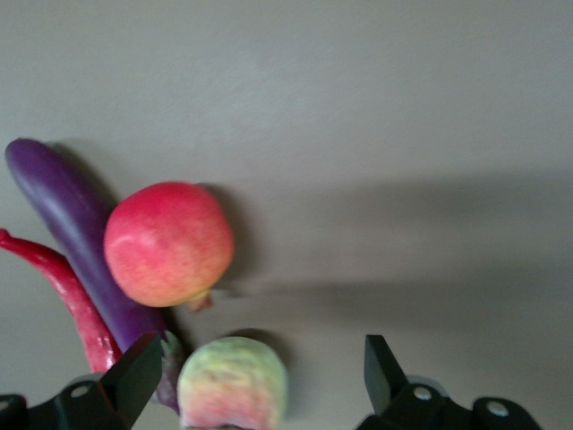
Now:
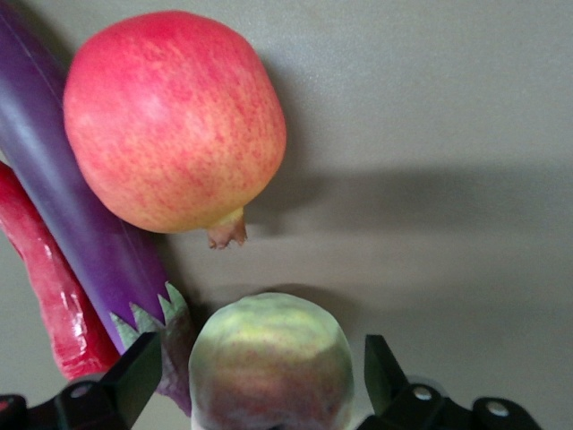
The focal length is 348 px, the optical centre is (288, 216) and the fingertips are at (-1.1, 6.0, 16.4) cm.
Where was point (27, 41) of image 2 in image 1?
[79, 188]
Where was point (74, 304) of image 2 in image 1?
[106, 344]
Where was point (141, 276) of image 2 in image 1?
[149, 327]
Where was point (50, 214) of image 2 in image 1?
[93, 291]
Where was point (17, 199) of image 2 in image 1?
[70, 278]
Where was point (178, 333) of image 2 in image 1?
[175, 364]
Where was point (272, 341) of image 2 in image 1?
[226, 370]
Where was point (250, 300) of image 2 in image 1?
[217, 342]
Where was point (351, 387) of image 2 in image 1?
[280, 398]
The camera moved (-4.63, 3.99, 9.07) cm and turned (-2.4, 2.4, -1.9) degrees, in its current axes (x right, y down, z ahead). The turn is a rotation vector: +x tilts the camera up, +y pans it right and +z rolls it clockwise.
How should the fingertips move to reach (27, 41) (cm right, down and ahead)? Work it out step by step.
In image 1: (79, 188)
Lens distortion: small
With the camera's turn undone = (79, 188) rotated by (2.4, -2.4, 1.9) degrees = (59, 165)
Disparity in y = 165 - 41 = 124 px
Pixels from centre = 165 - 216 = -51 px
Depth = (focal length * move down - pixels from centre * move ahead) / disparity = (348 * 3.99 - (-51) * 9.07) / 124 = (1388.52 - (-462.57)) / 124 = 1851.09 / 124 = 14.9 cm
Right of the camera: about -11.3 cm
Down from the camera: about -7.6 cm
From the fingertips = (right, down, depth) - fingertips = (-11.3, -7.6, 14.9) - (-1.1, 6.0, 16.4) = (-10.2, -13.6, -1.5) cm
Between the fingers? no
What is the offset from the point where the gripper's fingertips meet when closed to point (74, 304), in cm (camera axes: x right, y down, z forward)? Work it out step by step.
In image 1: (106, 344)
Lens distortion: small, but there's too little parallax to triangulate reliably
Estimated depth: about 17.8 cm
Right of the camera: about -11.1 cm
Down from the camera: about 4.5 cm
From the fingertips = (right, down, depth) - fingertips = (-11.1, 4.5, 17.8) - (-1.1, 6.0, 16.4) = (-10.0, -1.5, 1.4) cm
Between the fingers? no
